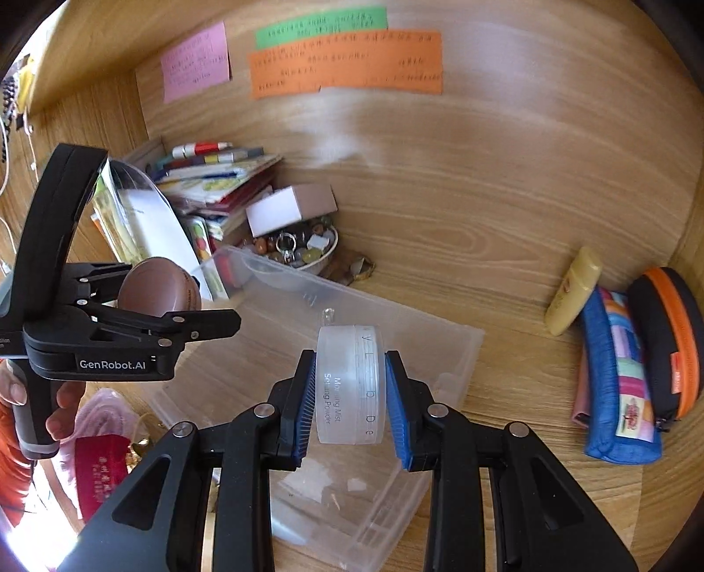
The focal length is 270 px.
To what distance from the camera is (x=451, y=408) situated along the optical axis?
76 millimetres

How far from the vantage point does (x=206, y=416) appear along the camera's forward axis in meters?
0.205

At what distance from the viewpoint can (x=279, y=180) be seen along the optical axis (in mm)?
312

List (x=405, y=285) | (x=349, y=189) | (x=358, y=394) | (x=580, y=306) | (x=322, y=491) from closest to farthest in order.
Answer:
(x=358, y=394) < (x=322, y=491) < (x=580, y=306) < (x=349, y=189) < (x=405, y=285)

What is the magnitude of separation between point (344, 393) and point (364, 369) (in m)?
0.012

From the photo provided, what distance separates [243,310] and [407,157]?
243 millimetres

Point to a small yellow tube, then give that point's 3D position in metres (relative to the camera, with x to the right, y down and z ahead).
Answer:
[572,297], at (0.224, 0.006, 0.203)

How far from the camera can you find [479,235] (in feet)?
0.857

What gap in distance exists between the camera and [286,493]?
15.9 cm

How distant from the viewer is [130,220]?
283mm

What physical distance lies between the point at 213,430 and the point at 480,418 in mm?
208

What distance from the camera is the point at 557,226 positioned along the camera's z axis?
21.2 cm

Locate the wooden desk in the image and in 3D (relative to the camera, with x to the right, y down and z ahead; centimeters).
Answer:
[506,281], at (18.5, -1.2, 27.9)

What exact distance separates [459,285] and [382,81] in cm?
24.1

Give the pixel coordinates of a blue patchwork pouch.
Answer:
(621, 374)

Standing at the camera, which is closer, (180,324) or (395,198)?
(180,324)

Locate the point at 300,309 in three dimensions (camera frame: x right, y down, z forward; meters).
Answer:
(-0.050, 0.019, 0.285)

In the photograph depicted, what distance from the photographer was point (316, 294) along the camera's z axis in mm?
232

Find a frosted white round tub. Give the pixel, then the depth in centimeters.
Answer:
(352, 384), 10.5 centimeters

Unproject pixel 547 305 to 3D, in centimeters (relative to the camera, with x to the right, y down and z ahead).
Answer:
(24.6, 1.7, 26.9)

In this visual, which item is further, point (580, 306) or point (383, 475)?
point (580, 306)
